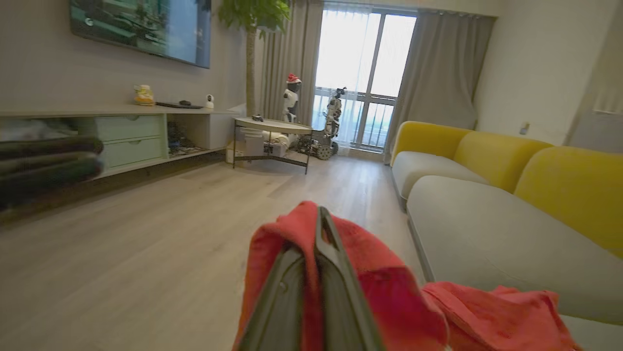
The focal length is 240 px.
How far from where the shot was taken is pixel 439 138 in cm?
252.0

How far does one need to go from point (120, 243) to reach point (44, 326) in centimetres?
42.7

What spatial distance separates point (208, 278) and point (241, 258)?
16.9 centimetres

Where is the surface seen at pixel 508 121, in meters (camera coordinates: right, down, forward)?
(1.859, -0.501, 2.230)

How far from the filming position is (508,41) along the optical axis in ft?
8.193

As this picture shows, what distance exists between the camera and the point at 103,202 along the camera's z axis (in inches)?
53.97

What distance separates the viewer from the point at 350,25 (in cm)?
338.0

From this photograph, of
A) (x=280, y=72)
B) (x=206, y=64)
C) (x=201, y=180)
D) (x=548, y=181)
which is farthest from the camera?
(x=280, y=72)

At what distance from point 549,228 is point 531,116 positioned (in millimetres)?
1548

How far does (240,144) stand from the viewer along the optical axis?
2.330 m

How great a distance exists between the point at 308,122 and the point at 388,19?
178.3cm

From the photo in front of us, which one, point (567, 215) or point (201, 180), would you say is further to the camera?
point (201, 180)

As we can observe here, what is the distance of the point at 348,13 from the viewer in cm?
334.9

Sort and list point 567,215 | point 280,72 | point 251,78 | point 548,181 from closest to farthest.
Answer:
point 567,215 → point 548,181 → point 251,78 → point 280,72

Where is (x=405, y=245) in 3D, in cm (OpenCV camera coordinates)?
(52.4, 38.8, 133.1)

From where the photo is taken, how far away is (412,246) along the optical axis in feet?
4.368

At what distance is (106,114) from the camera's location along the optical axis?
126.1 centimetres

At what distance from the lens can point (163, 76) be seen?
2.004 metres

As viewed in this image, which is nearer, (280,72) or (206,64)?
(206,64)

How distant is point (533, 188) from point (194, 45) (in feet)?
9.050

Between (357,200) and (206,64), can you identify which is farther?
(206,64)

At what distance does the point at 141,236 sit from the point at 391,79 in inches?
136.49

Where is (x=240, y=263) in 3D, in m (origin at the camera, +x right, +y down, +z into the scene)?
(-0.294, 0.373, 1.019)
